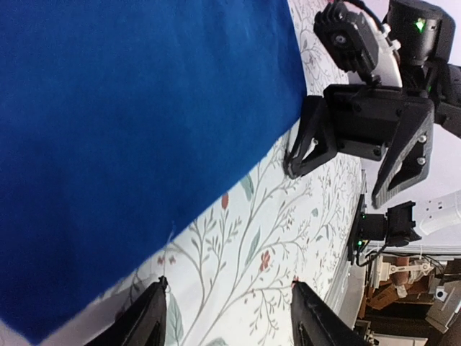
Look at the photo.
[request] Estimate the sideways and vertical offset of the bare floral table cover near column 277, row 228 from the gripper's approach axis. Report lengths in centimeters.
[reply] 3.8 right, 3.6 down
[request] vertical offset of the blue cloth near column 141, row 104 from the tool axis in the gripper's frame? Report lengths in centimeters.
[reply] 7.1 up
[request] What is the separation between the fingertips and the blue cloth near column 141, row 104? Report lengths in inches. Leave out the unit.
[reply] 3.4
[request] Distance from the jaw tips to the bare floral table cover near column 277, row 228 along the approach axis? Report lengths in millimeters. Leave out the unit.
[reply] 87
